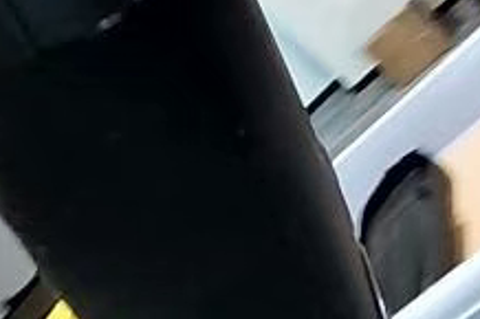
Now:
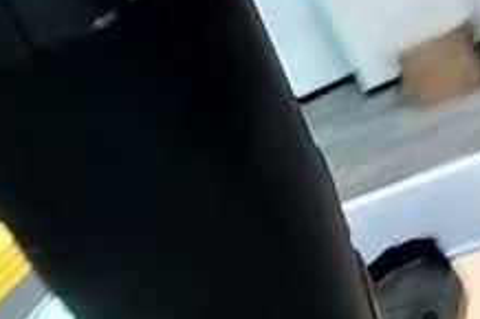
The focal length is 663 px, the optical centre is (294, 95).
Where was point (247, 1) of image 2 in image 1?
on the gripper
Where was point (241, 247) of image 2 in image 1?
on the gripper
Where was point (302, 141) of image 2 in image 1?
on the gripper
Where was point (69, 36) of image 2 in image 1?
on the gripper
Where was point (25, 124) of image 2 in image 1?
on the gripper
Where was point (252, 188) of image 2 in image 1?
on the gripper
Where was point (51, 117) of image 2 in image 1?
on the gripper
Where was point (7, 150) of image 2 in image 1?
on the gripper
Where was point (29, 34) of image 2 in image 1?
on the gripper
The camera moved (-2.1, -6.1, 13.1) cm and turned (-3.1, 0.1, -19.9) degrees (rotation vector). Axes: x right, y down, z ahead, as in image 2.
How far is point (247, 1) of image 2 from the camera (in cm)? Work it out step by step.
Same point in image 1: it moves with the camera, so can't triangulate
Depth by eye ≈ 6.5 cm
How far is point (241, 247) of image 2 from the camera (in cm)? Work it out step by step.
Same point in image 1: it moves with the camera, so can't triangulate
Depth by eye ≈ 6.7 cm
